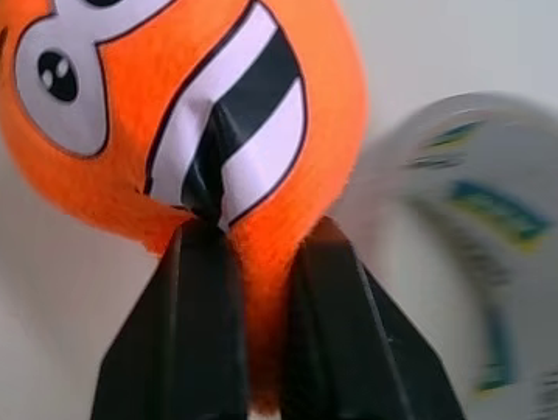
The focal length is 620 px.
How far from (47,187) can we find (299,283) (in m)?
0.046

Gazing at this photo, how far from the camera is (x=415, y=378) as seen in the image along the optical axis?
0.066 metres

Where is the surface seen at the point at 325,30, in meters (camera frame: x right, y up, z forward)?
(0.006, 0.025, 0.084)

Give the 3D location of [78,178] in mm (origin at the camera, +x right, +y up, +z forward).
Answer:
(-29, 5, 87)

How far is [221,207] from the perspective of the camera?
0.246 feet

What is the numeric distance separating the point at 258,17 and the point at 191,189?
0.077ft

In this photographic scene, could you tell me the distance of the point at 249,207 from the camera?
0.074 metres

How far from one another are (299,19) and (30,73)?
3.8cm

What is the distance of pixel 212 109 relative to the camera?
73mm

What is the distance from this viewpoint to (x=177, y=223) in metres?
0.082

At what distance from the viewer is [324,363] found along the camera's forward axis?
6.4 centimetres

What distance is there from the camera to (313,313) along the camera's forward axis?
6.9 cm

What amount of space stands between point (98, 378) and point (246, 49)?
0.042m

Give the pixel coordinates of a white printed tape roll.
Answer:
[546, 315]

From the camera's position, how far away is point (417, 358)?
67mm
